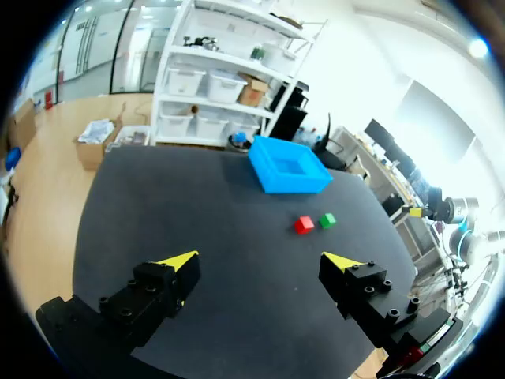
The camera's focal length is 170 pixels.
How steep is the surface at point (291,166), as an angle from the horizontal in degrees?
2 degrees
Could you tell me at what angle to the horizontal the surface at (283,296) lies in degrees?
0 degrees
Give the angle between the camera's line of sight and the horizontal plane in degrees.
41 degrees
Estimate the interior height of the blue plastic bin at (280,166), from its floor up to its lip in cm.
6.8 cm
